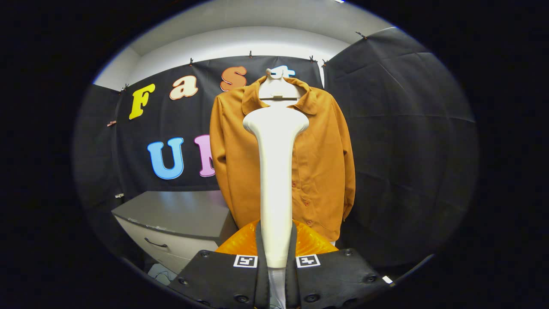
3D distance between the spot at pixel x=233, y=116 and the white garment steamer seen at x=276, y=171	0.310 meters.
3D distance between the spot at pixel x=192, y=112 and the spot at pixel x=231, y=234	0.898 meters.
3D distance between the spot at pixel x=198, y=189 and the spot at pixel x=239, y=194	0.655 meters.
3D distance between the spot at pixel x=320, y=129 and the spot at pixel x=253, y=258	0.406 meters.
